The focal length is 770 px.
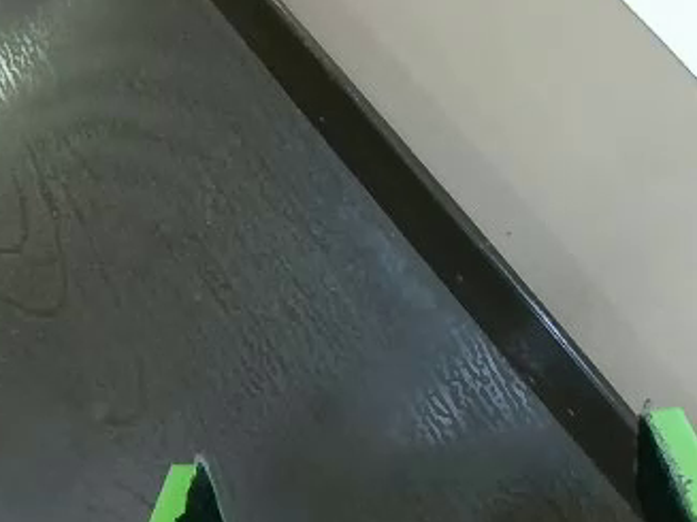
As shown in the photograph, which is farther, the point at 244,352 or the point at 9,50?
the point at 9,50

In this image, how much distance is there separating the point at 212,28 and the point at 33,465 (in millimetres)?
174

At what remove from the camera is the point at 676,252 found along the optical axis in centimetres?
22.8

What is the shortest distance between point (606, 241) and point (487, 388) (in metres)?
0.059

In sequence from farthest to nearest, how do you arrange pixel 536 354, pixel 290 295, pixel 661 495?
pixel 290 295
pixel 536 354
pixel 661 495

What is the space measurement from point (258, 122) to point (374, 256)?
0.060 m

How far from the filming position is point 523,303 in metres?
0.215

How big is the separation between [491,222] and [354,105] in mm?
57

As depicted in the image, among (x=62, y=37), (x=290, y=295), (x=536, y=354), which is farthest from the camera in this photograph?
(x=62, y=37)

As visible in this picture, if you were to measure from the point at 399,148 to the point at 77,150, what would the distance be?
122 mm

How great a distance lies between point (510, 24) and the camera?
244mm

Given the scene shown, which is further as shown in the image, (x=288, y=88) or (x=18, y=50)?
(x=18, y=50)

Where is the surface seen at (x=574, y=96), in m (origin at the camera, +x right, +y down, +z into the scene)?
(0.073, -0.052, 0.238)

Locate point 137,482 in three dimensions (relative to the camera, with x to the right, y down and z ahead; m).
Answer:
(-0.073, 0.078, 0.256)

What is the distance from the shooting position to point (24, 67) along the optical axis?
0.280 m

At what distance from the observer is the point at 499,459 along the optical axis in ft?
0.757

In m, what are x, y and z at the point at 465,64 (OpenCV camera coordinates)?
(0.039, -0.064, 0.247)

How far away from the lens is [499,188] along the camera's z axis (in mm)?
241

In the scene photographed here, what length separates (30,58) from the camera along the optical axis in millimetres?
279

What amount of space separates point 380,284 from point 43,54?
6.31 inches

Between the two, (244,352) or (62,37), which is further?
(62,37)

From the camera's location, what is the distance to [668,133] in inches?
9.08

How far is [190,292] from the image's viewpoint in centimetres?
25.6
